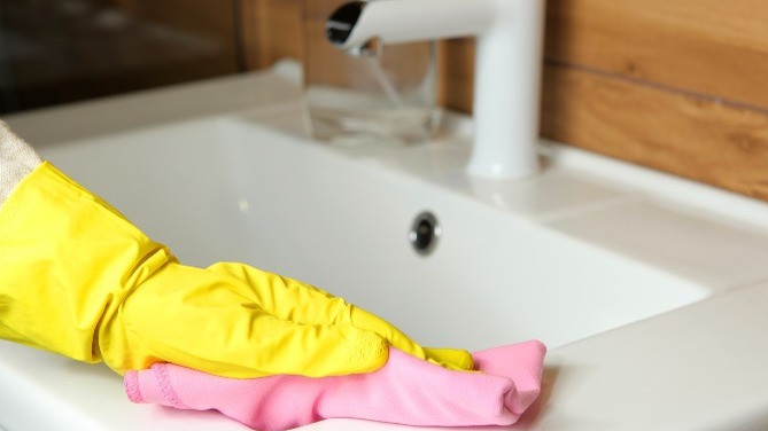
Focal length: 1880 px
[request] The sink basin @ (367, 236) to the pink cleaning cloth @ (359, 392), how far? Use mm. Answer in a sentence.
[reply] I'd say 394 mm.
[request] How far away from the viewer does the sink basin @ (367, 236) sit? Use mm. Answer in a sentence.
[reply] The depth is 1222 mm.
